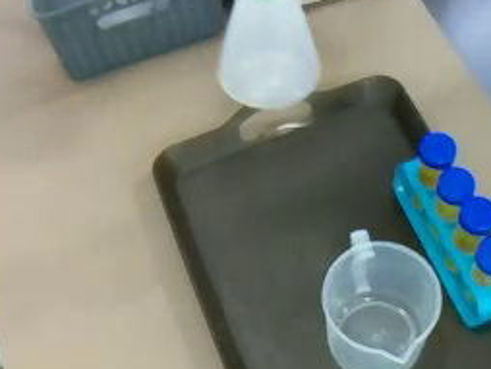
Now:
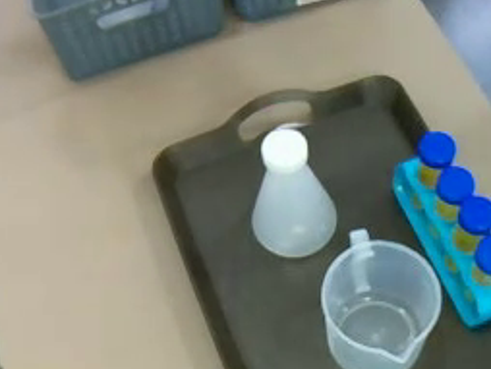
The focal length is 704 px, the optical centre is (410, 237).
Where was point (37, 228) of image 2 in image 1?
[38, 229]
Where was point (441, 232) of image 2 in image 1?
[442, 233]
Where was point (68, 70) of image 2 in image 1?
[68, 70]
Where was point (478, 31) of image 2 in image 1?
[478, 31]
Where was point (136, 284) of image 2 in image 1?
[136, 285]
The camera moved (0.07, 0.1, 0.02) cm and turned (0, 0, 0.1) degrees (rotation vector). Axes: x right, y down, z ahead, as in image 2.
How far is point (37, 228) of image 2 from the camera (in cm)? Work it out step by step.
Match in image 1: (38, 229)
Lens distortion: too large to triangulate
Depth by eye ≈ 68.1 cm
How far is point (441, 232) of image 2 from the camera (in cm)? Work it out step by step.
Match in image 1: (442, 233)
Lens distortion: small
Without the rotation = (442, 233) rotated by (0, 0, -0.1) degrees = (442, 233)
Parallax in x = 442 - 441 = 1 px, too small to triangulate
Depth by eye ≈ 64.8 cm
